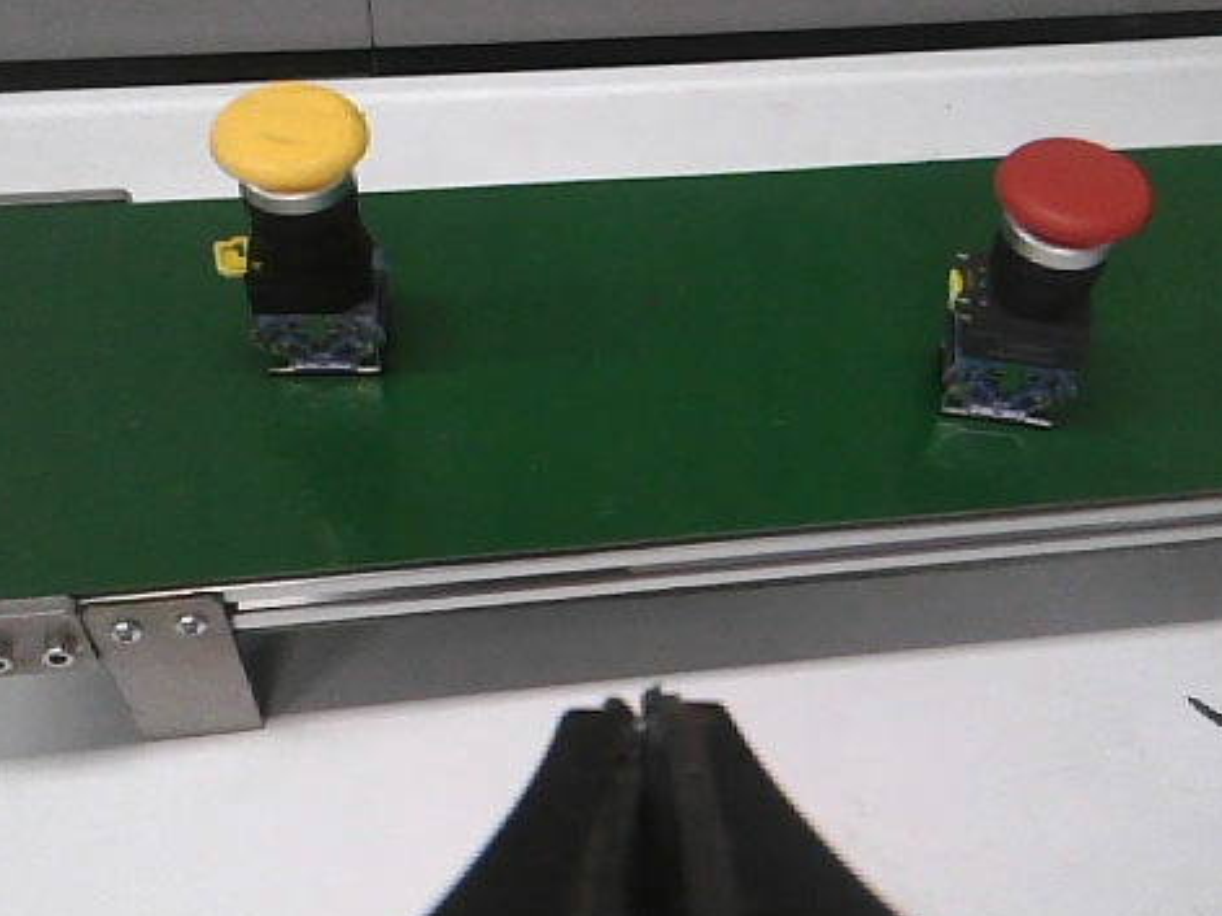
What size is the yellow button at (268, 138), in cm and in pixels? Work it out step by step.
Real size ≈ 3.8 cm
Opposite edges: (211, 138), (367, 138)
Size in the image = 367 - 211 = 156 px
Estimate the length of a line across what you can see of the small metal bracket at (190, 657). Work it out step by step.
Real size ≈ 3.4 cm
Opposite edges: (118, 681), (234, 644)
Size in the image = √((234 - 118)² + (681 - 644)²) = 122 px
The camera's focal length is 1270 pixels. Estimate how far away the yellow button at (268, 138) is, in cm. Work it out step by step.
Distance from the camera = focal length · real size / size in the image = 1270 · 3.8 / 156 = 30.9 cm
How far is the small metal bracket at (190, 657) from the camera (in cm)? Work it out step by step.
Distance from the camera = focal length · real size / size in the image = 1270 · 3.4 / 122 = 35.4 cm
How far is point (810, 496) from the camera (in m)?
0.348
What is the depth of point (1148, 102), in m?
0.595
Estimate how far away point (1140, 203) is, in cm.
33.4
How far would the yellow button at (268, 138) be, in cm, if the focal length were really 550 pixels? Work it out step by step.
Distance from the camera = focal length · real size / size in the image = 550 · 3.8 / 156 = 13.4 cm
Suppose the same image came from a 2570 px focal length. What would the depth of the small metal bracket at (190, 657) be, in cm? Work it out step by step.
Distance from the camera = focal length · real size / size in the image = 2570 · 3.4 / 122 = 71.6 cm
